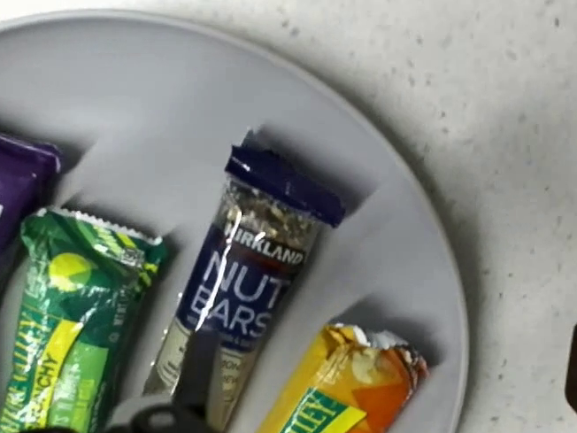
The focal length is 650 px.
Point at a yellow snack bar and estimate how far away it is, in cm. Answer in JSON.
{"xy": [360, 372], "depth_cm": 24.5}
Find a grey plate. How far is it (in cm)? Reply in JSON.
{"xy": [140, 88], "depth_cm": 22.6}
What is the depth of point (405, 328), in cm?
25.5
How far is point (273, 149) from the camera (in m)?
0.23
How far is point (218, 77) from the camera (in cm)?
22.2
